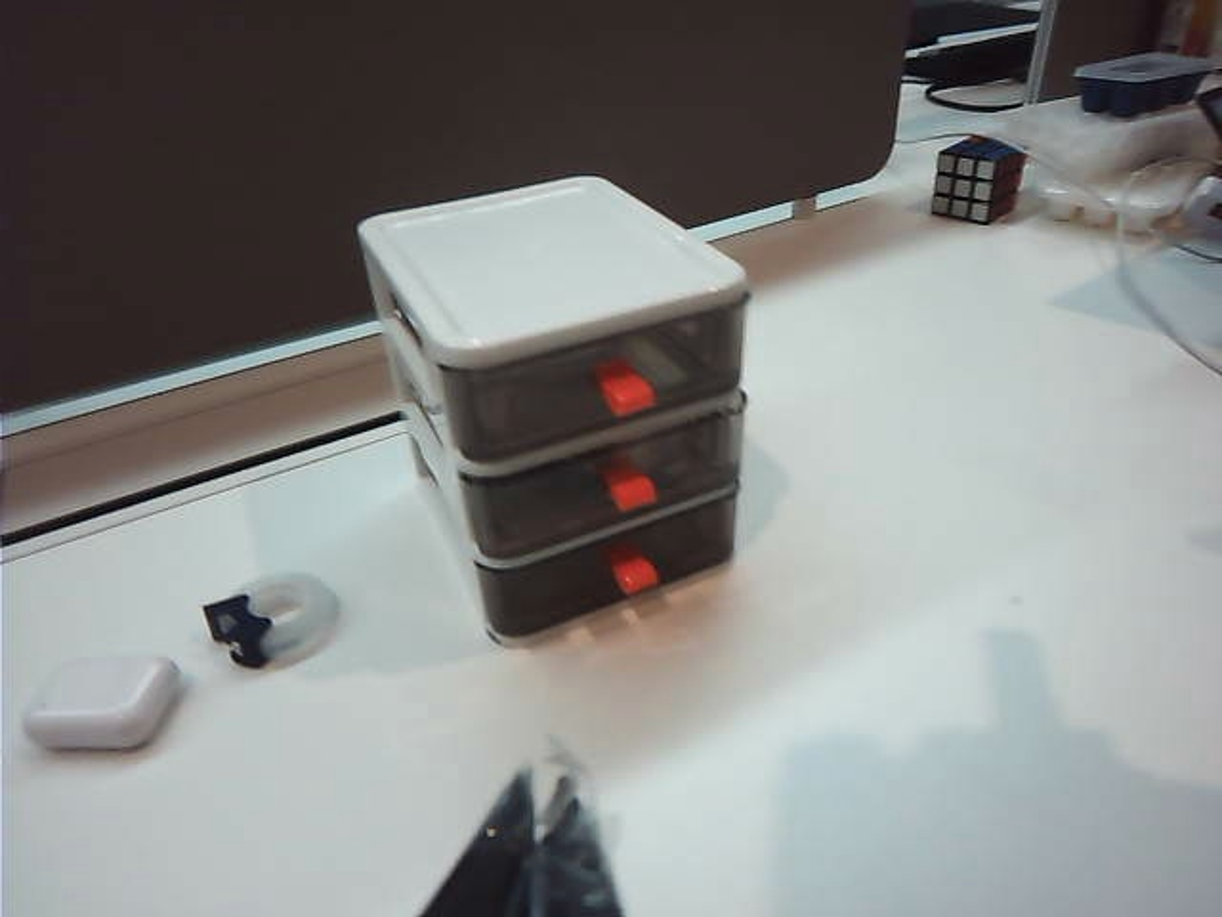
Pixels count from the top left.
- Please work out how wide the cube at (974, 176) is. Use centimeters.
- About 7.6 cm.
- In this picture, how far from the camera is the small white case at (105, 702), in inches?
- Maybe 14.2 in.
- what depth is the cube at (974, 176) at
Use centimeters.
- It's roughly 80.5 cm from the lens.
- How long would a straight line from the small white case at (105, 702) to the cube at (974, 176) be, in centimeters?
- Roughly 78.5 cm in a straight line.
